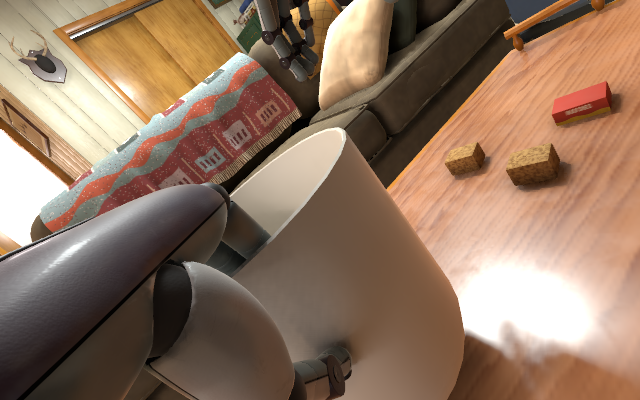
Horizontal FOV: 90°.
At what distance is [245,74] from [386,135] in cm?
62.2

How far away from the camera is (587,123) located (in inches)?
15.28

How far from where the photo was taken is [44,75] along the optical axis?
234.7cm

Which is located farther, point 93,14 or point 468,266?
point 93,14

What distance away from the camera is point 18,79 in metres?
2.27

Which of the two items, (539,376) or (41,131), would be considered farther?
(41,131)

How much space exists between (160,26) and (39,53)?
99.7cm

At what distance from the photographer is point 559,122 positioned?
0.42 meters

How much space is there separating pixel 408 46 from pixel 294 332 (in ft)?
3.74

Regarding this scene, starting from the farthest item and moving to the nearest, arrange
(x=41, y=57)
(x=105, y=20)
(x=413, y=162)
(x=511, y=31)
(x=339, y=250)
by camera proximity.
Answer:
(x=105, y=20) → (x=41, y=57) → (x=511, y=31) → (x=413, y=162) → (x=339, y=250)

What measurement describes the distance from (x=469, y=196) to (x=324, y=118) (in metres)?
0.90

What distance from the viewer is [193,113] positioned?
3.887ft

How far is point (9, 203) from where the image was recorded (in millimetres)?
3557

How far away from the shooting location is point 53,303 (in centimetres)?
5.5

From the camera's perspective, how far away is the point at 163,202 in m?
0.10

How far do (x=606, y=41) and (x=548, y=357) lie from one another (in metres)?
0.53

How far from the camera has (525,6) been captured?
149.8 centimetres

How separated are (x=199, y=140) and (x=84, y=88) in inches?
79.51

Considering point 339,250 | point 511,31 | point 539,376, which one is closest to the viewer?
point 339,250

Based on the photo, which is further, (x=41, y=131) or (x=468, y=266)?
(x=41, y=131)

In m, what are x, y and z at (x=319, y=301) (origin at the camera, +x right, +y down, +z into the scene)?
(0.000, 0.050, 0.159)

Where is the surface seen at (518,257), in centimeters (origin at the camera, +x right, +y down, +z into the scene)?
(19.2, 5.6, 31.1)

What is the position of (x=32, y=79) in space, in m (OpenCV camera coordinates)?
(-2.075, -0.870, 2.315)
